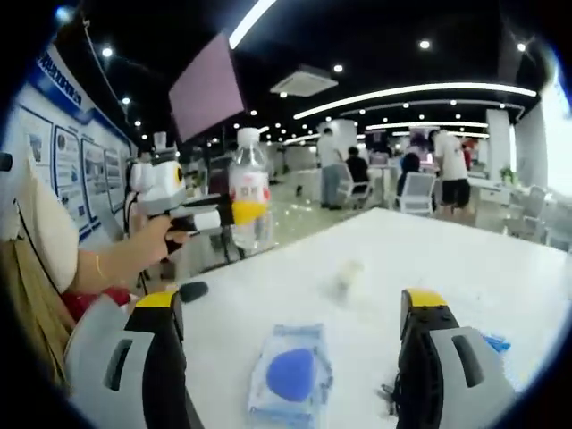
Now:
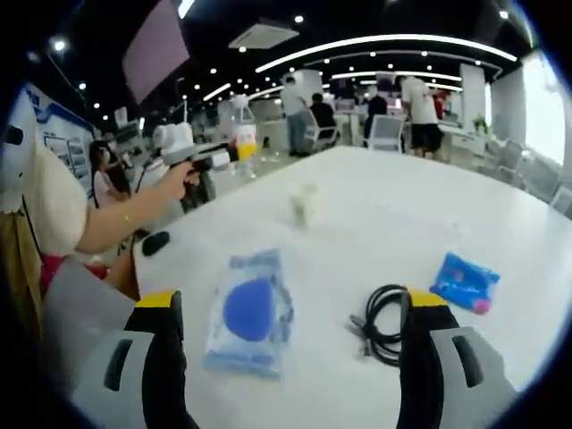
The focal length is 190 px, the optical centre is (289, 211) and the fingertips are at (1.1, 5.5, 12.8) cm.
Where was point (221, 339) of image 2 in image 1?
[263, 398]
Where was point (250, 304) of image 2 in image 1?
[292, 370]
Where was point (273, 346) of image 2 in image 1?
[312, 406]
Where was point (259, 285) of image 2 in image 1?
[302, 354]
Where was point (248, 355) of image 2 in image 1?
[288, 412]
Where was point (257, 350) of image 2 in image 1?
[297, 409]
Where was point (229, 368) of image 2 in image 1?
[269, 422]
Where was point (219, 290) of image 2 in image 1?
[262, 354]
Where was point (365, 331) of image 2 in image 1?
[392, 396]
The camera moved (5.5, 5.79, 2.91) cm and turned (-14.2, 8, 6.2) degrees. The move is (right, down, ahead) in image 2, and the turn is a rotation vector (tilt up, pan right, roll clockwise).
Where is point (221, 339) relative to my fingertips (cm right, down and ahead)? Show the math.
Match in image 1: (263, 398)
Lens distortion: too large to triangulate
Estimated depth: about 20.6 cm
Right of the camera: about -9.5 cm
Down from the camera: about 17.8 cm
From the fingertips = (right, down, depth) - fingertips = (-9.5, 17.8, 20.6) - (1.1, 5.5, 12.8) = (-10.6, 12.3, 7.8) cm
Would closing now pinch that exact spot? no
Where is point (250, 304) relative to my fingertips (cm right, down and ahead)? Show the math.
Match in image 1: (292, 370)
Lens distortion: too large to triangulate
Estimated depth: about 25.9 cm
Right of the camera: about -6.0 cm
Down from the camera: about 14.2 cm
From the fingertips = (right, down, depth) - fingertips = (-6.0, 14.2, 25.9) - (1.1, 5.5, 12.8) = (-7.1, 8.7, 13.1) cm
Would closing now pinch that exact spot? no
